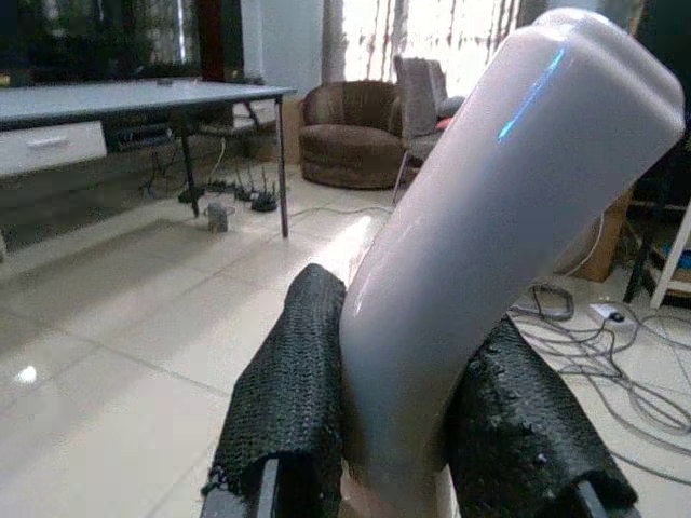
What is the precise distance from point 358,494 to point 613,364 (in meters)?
1.327

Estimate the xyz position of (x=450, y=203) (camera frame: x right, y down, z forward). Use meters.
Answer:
(0.015, -0.007, 0.064)

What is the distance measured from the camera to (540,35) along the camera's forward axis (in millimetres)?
63

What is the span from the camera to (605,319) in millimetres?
1296

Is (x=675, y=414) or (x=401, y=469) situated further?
(x=675, y=414)

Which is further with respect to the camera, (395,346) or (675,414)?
(675,414)

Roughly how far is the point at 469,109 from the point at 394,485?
0.063 m

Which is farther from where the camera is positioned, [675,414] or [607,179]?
[675,414]

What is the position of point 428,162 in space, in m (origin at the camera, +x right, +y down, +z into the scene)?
(0.014, -0.015, 0.074)

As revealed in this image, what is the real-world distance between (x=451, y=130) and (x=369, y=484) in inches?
2.43

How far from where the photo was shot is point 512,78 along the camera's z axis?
0.208ft

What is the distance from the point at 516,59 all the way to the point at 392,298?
0.040 meters

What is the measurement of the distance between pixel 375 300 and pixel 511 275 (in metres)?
0.020

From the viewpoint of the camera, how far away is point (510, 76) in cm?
6.4

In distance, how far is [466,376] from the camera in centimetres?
6.6

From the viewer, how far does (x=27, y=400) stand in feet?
3.297

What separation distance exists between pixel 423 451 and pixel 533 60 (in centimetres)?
6.2

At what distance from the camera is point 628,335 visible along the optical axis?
128.2 centimetres

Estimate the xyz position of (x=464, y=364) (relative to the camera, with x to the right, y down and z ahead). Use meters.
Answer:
(0.018, 0.017, 0.065)

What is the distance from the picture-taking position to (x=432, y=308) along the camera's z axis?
0.207 feet

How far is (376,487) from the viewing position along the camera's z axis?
7.6 cm
